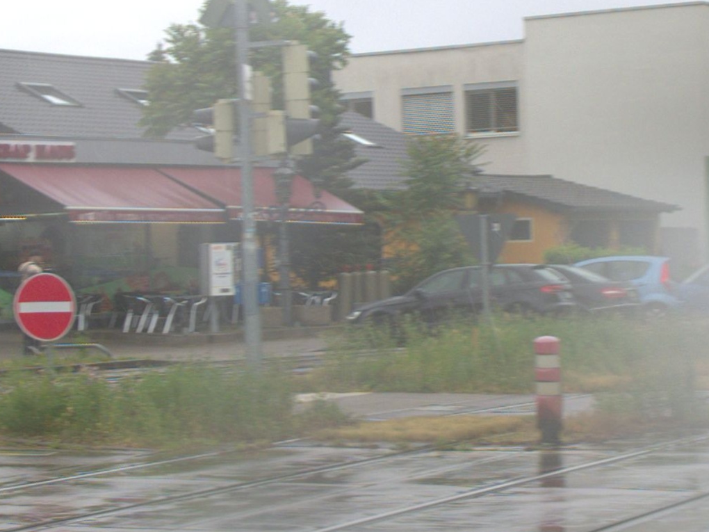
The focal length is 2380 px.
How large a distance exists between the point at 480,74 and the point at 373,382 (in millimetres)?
55127

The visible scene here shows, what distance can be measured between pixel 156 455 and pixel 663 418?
4.37m

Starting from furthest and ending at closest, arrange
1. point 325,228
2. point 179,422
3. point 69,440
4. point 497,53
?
point 497,53 → point 325,228 → point 69,440 → point 179,422

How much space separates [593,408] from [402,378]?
365 centimetres

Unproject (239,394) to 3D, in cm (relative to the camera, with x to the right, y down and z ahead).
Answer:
(-97, 108, 2014)

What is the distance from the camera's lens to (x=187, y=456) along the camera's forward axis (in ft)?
61.2

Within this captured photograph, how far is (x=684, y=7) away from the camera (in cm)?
7574

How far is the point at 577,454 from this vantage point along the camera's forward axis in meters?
18.0

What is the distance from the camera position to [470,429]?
19.4 meters

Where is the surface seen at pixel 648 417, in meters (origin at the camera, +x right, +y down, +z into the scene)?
(2.43, 1.25, 19.79)

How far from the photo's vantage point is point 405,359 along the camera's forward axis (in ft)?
83.8

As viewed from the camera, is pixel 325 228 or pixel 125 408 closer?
pixel 125 408

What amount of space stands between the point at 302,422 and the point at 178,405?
1399 millimetres

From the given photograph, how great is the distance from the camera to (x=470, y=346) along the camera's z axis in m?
27.0

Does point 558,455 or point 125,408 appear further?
point 125,408

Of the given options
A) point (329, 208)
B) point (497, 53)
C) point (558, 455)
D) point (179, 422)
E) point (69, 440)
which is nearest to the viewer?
point (558, 455)

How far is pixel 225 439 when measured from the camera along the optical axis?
1933cm

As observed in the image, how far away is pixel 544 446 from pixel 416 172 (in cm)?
3717

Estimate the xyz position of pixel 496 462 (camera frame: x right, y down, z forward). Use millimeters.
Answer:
(1011, 1389, 17042)

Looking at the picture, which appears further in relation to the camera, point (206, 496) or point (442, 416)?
point (442, 416)

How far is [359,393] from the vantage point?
24.9 meters

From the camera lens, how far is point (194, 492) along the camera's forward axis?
19.5 m

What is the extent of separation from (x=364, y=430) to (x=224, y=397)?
4.01ft
